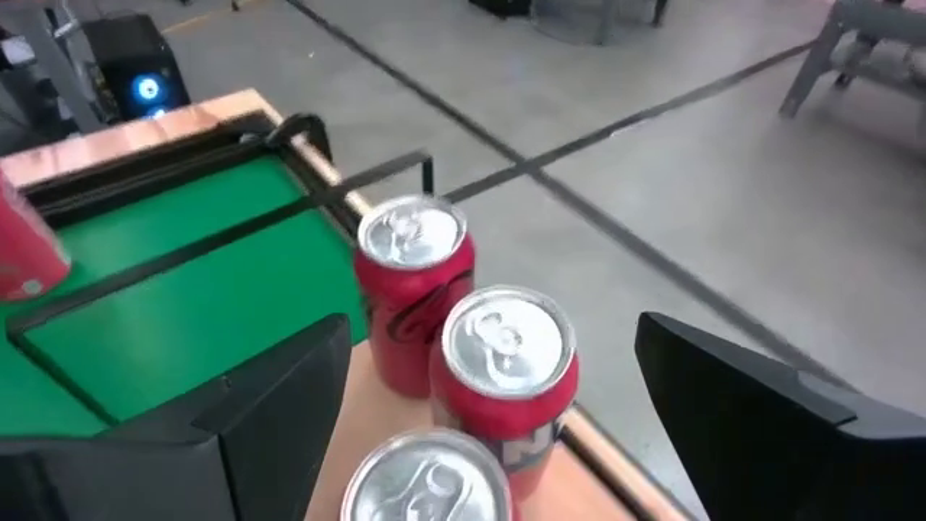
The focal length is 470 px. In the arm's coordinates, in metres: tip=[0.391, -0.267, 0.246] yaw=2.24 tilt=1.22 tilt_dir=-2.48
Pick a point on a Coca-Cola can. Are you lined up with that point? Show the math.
Coca-Cola can: pixel (431, 476)
Spot straight below the gripper: (491, 475)
Error right in the image ≈ -0.020 m
Error up in the image ≈ -0.001 m
Image right, in the arm's axes = (cos(yaw), sin(yaw)) = (cos(2.24), sin(2.24)) = (-0.620, 0.784)
Image up, in the arm's axes = (-sin(yaw), cos(yaw)) = (-0.784, -0.620)
Move = error right × image right + error up × image up = -0.020 × (-0.620, 0.784) + (-0.001) × (-0.784, -0.620) = (0.013, -0.015) m
Target = tip + move = (0.391, -0.267) + (0.013, -0.015) = (0.404, -0.282) m
Length of the move = √(0.013² + (-0.015)²) = 0.01985 m
Lined up (within 0.02 m)? 0.01985 < 0.02, so yes
